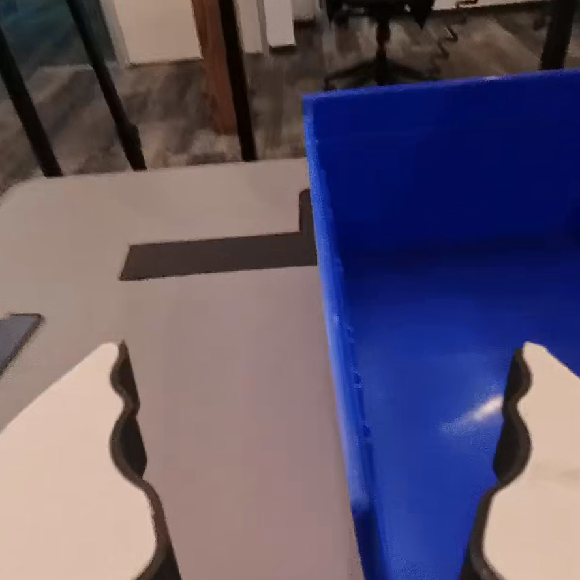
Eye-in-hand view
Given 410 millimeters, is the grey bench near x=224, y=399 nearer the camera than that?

yes

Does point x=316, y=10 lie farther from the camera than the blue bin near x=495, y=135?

yes

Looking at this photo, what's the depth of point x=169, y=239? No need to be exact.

423 millimeters

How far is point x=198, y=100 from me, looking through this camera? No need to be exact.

3223 millimeters

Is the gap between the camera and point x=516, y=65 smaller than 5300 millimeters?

yes

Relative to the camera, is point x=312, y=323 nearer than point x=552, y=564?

no

